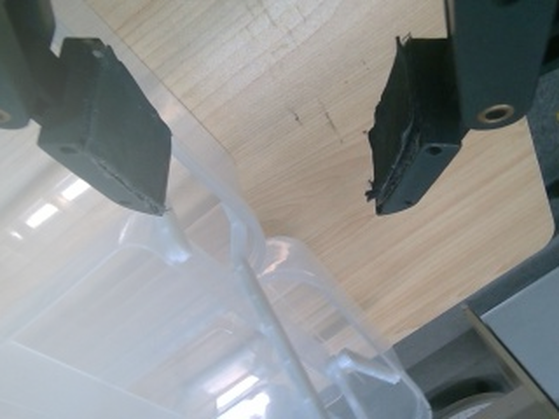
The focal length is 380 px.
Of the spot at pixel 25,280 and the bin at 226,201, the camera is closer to the bin at 226,201.
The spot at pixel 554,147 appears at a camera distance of 1.078 meters.
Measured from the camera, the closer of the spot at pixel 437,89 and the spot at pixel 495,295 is the spot at pixel 437,89.
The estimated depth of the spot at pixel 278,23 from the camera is 0.251 meters.
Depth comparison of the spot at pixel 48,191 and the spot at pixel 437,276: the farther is the spot at pixel 437,276.
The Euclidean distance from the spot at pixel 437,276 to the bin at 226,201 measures 0.289 meters.
